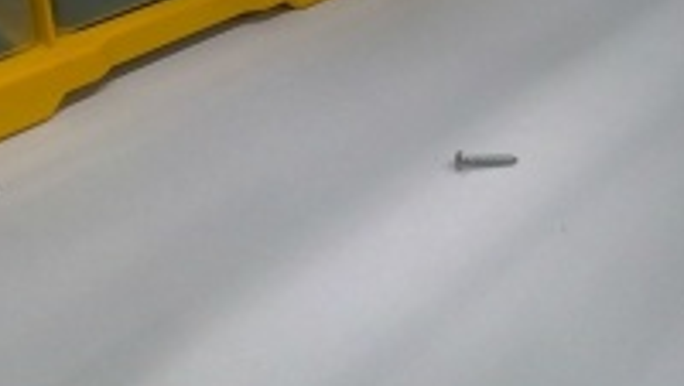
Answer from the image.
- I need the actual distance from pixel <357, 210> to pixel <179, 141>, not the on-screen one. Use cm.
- Around 7.4 cm
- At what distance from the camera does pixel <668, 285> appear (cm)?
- Around 24.6 cm
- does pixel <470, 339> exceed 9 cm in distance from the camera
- Yes
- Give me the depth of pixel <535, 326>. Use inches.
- Around 9.0 in
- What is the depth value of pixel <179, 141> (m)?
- Around 0.279 m
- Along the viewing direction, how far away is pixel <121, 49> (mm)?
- Around 297 mm
